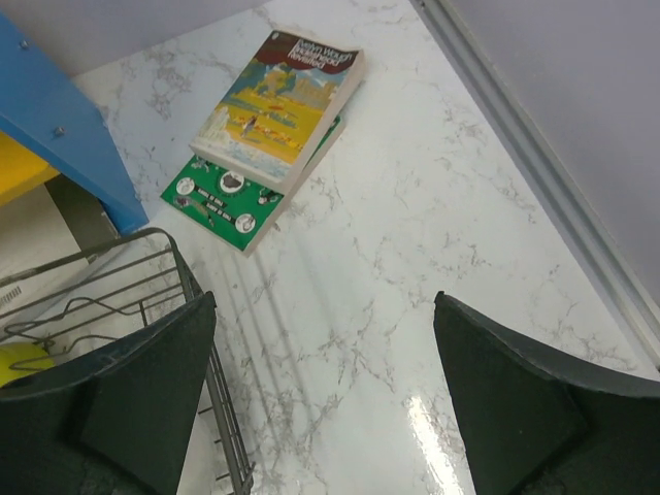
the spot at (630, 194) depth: 0.40 m
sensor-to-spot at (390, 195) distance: 0.46 m
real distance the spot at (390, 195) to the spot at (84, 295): 0.37 m
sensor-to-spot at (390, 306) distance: 0.42 m
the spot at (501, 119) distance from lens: 0.48 m
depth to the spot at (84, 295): 0.46 m
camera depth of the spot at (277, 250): 0.45 m
